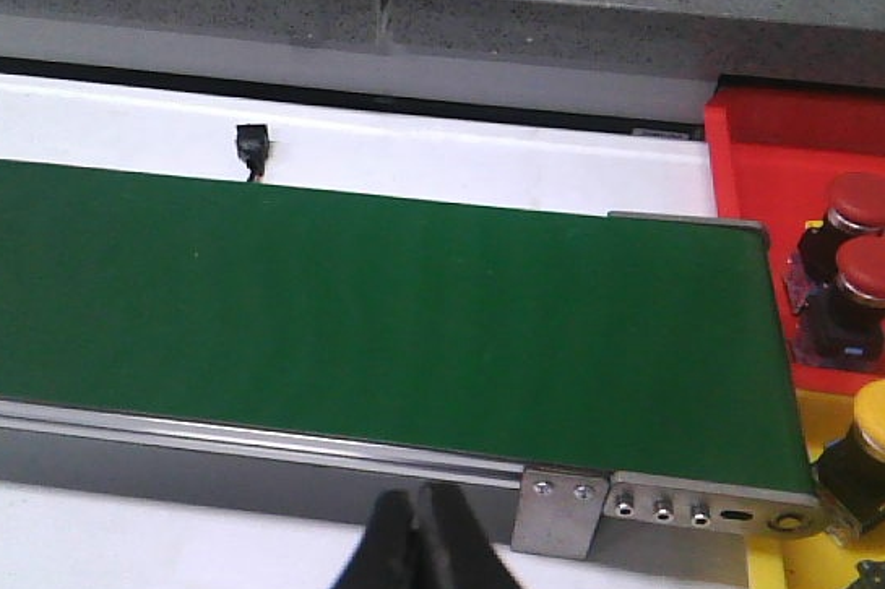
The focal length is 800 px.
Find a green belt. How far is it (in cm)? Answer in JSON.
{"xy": [320, 312], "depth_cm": 36.2}
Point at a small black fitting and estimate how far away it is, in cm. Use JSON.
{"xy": [249, 146], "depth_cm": 53.1}
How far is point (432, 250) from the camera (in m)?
0.39
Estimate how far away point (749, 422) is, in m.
0.32
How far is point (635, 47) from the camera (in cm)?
50.4
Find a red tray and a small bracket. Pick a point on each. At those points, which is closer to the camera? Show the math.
Red tray: pixel (744, 140), depth ≈ 54.5 cm
Small bracket: pixel (559, 513), depth ≈ 32.9 cm
Comparison: 32.9 < 54.5
Closer to the camera: small bracket
